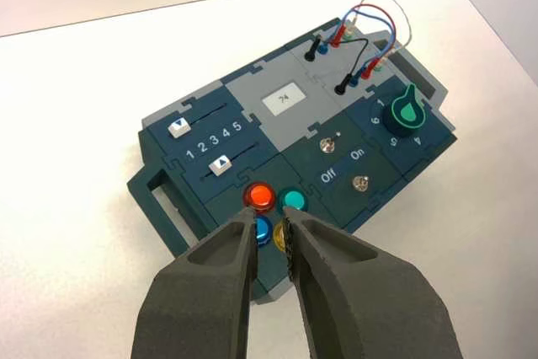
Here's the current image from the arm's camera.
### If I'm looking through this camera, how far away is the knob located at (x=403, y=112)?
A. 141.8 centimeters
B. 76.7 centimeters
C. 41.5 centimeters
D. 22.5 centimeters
C. 41.5 centimeters

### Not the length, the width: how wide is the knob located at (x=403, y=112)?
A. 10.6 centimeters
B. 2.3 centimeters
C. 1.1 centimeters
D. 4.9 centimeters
D. 4.9 centimeters

